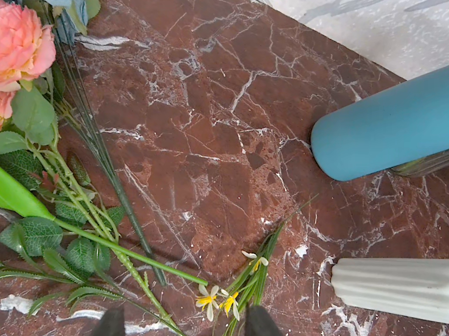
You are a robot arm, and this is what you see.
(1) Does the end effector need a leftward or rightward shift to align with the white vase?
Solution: right
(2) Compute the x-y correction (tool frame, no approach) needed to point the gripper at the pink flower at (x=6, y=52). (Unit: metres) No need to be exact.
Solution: 0.13 m left and 0.06 m up
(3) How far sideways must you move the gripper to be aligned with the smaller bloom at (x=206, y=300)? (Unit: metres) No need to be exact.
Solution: 0.02 m right
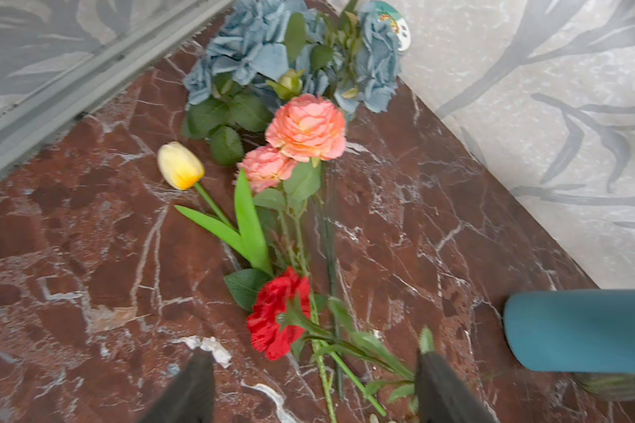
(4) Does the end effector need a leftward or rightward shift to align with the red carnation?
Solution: left
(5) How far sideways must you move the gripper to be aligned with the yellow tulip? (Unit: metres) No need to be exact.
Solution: 0.13 m left
